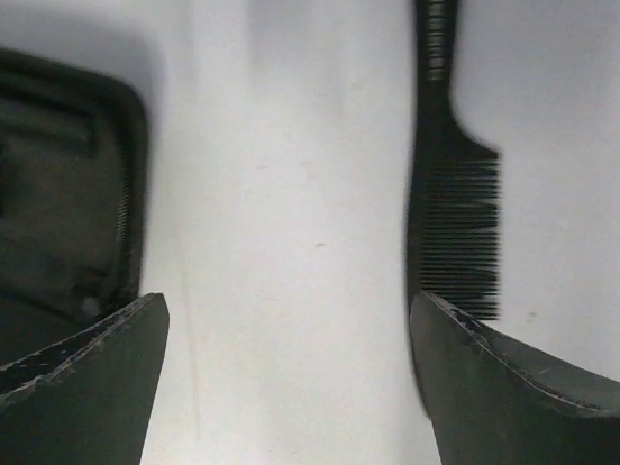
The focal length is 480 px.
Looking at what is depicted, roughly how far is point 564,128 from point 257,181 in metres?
0.119

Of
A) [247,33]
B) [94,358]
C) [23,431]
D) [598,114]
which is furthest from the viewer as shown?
[247,33]

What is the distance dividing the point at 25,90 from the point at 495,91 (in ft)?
0.634

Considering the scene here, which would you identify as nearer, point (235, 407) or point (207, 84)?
point (207, 84)

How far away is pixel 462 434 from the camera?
0.106 meters

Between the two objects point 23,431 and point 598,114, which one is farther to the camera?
point 598,114

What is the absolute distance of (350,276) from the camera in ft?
0.682

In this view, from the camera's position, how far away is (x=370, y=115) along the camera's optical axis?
192 mm

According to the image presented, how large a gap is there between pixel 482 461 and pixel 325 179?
0.129 metres

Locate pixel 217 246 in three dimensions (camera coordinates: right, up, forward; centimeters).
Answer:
(-4.3, -0.7, 22.1)

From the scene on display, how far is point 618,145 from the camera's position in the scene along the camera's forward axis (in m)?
0.174

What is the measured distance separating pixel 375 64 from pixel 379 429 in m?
0.158

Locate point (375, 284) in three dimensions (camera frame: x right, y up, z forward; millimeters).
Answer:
(28, -22, 206)

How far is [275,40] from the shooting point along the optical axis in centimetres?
19.5

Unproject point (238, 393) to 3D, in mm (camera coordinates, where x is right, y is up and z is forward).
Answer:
(-35, -80, 235)

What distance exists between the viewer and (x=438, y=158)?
189 millimetres

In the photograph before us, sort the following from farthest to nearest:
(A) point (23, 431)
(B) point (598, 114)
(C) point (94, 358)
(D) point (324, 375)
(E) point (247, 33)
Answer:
(D) point (324, 375) → (E) point (247, 33) → (B) point (598, 114) → (C) point (94, 358) → (A) point (23, 431)

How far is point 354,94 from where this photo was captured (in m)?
0.192

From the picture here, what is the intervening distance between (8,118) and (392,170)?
0.566ft

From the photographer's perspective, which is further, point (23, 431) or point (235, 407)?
point (235, 407)

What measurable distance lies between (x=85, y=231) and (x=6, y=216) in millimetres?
46

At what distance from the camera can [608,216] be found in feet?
0.587

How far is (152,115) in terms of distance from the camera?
21.4 centimetres
